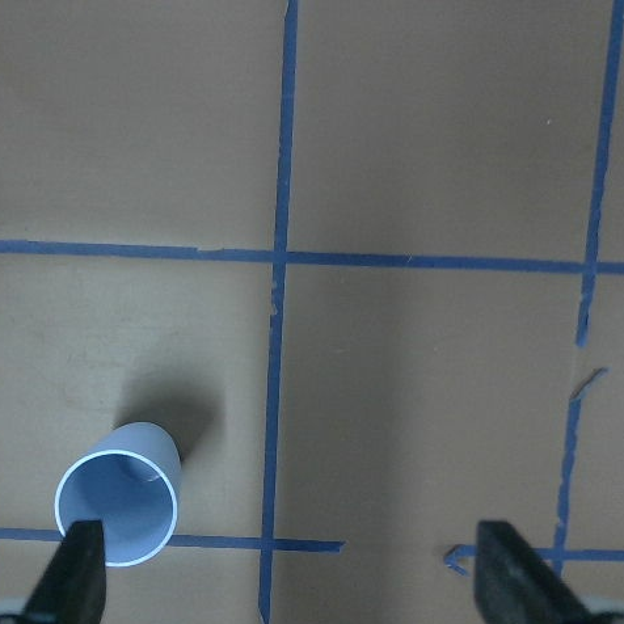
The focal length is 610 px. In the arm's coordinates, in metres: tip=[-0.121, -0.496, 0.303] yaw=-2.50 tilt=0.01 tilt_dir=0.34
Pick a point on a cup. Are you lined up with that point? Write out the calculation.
Cup: pixel (122, 484)
Where the gripper would land: (259, 344)
Offset right in the picture ~ -0.111 m
Offset up in the picture ~ -0.109 m
Picture right, in the arm's axes = (cos(yaw), sin(yaw)) = (cos(-2.50), sin(-2.50)) = (-0.801, -0.598)
Picture up, in the arm's axes = (-sin(yaw), cos(yaw)) = (0.598, -0.801)
Move = offset right * picture right + offset up * picture up = -0.111 * (-0.801, -0.598) + (-0.109) * (0.598, -0.801) = (0.024, 0.154) m
New position = tip + move = (-0.121, -0.496) + (0.024, 0.154) = (-0.097, -0.342) m
Length of the move = sqrt(0.024**2 + 0.154**2) = 0.156 m
Lined up (within 0.02 m)? 0.156 >= 0.02, so no
